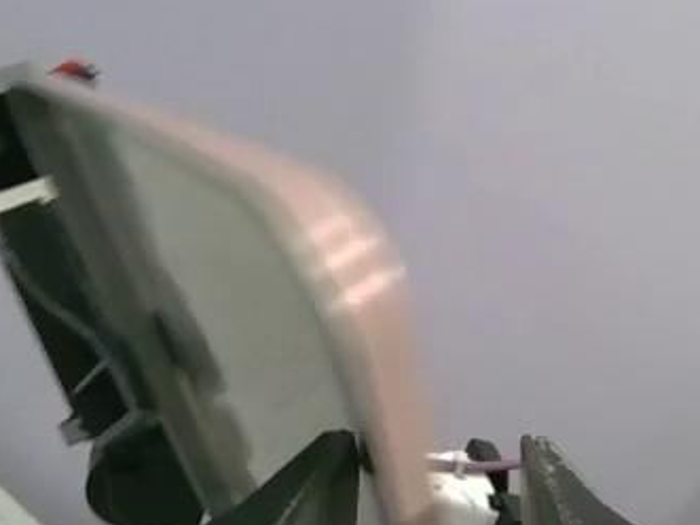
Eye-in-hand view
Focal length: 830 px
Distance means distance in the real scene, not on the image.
(1) Measure the spot at pixel column 538, row 454 to the spot at pixel column 660, row 282, straight line.
Solution: Approximately 763 mm.
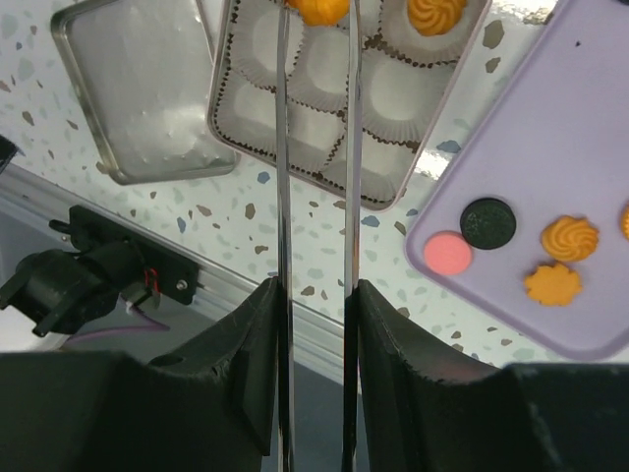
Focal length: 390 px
(2) Measure the spot at pixel column 436, row 55 to the spot at pixel column 235, row 59, straight line.
Solution: Approximately 165 mm.
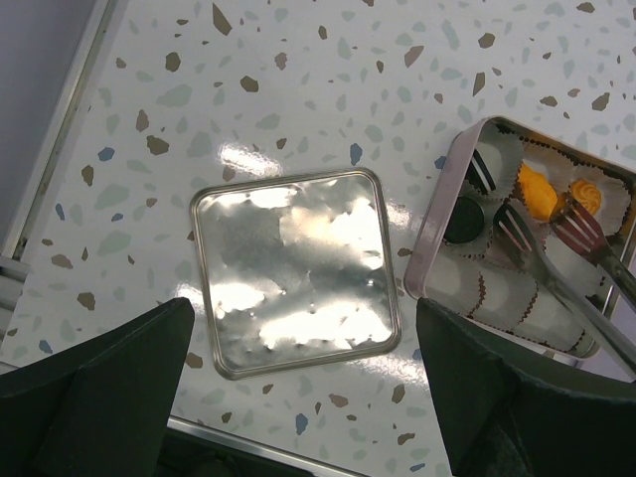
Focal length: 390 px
(3) Measure the spot at pixel column 129, row 210 to the spot at pixel column 48, row 252, straight line.
Solution: Approximately 85 mm.
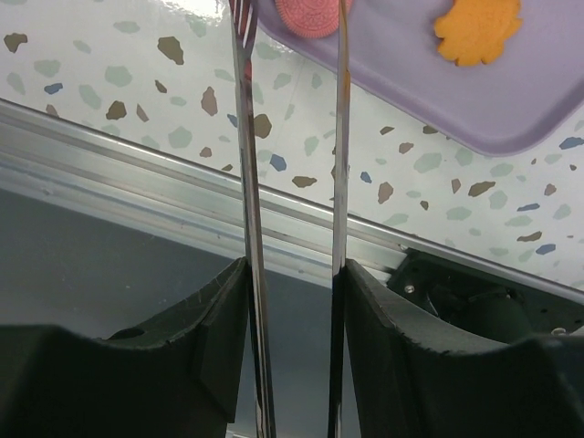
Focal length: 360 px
(4) Measure the spot at pixel column 152, row 151 to the spot at pixel column 73, row 212, straight line.
Solution: Approximately 113 mm.
